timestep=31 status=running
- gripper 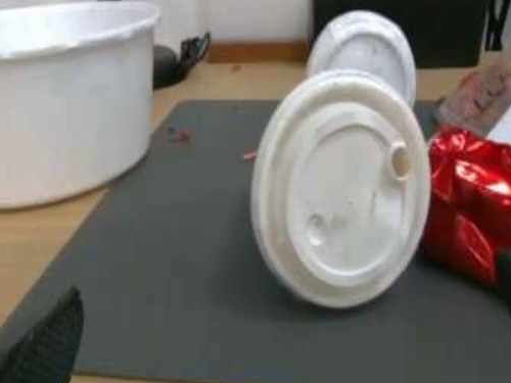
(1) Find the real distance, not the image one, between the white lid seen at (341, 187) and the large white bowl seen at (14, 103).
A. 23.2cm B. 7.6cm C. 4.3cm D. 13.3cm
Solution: A
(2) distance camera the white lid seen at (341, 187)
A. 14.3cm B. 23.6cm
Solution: B
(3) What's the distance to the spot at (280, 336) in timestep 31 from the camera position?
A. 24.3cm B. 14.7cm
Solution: A
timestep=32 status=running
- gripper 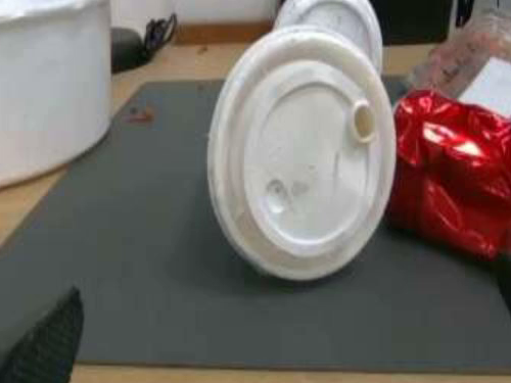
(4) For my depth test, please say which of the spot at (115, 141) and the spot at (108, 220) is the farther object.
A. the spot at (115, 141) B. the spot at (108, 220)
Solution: A
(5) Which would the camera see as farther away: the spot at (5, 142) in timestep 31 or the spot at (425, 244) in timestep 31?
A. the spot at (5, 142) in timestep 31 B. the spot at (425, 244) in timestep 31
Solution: A
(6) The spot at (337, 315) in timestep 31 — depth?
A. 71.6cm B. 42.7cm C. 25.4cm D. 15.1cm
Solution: C
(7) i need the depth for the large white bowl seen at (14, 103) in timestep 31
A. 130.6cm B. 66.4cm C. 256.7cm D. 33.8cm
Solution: D
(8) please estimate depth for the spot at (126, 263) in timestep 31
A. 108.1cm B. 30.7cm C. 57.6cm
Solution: B
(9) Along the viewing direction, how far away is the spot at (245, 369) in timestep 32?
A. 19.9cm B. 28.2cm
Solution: A
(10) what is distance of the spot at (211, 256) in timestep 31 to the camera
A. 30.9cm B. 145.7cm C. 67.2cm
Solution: A
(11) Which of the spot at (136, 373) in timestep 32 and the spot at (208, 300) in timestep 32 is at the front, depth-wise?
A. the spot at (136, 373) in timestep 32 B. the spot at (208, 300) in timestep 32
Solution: A
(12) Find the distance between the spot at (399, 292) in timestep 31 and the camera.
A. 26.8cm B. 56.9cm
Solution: A
